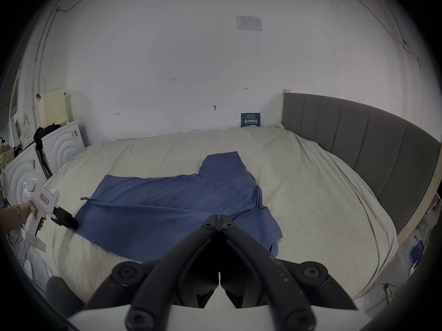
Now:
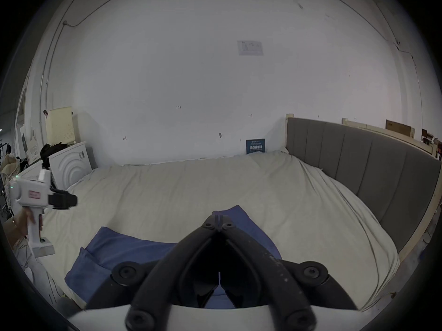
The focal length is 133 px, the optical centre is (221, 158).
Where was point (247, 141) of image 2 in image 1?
[242, 114]
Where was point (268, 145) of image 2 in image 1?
[264, 120]
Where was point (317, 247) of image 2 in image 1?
[314, 216]
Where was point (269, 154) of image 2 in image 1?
[264, 128]
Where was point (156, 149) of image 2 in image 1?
[149, 122]
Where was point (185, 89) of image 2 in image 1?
[180, 61]
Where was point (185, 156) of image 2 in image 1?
[179, 129]
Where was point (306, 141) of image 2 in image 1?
[302, 116]
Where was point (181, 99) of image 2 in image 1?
[175, 71]
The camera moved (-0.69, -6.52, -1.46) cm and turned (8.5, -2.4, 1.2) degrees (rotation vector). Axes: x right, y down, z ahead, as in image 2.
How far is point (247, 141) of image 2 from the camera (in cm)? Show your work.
Match in image 1: (242, 114)
Lens distortion: small
With the camera's turn undone = (242, 114) rotated by (-8.5, 2.4, -1.2) degrees = (246, 134)
Disparity in y = 134 - 141 = -7 px, too small to triangulate
Depth by eye ~ 115.8 cm
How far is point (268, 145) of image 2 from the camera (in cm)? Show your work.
Match in image 1: (264, 120)
Lens distortion: small
With the camera's turn undone = (264, 120) rotated by (-8.5, 2.4, -1.2) degrees = (268, 139)
Disparity in y = 139 - 145 = -6 px, too small to triangulate
Depth by eye ~ 117.1 cm
